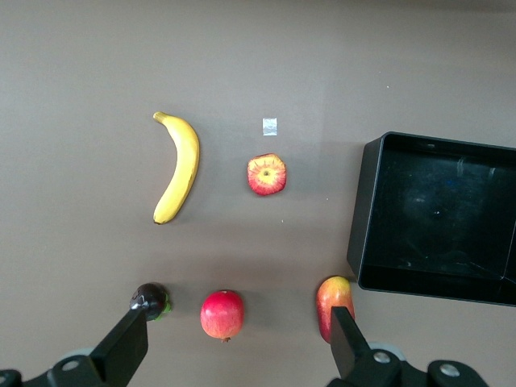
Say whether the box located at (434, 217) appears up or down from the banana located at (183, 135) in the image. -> down
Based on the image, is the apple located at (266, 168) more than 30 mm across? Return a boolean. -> true
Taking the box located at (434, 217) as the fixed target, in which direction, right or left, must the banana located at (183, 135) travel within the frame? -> right
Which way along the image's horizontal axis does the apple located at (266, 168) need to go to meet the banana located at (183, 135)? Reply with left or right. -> left
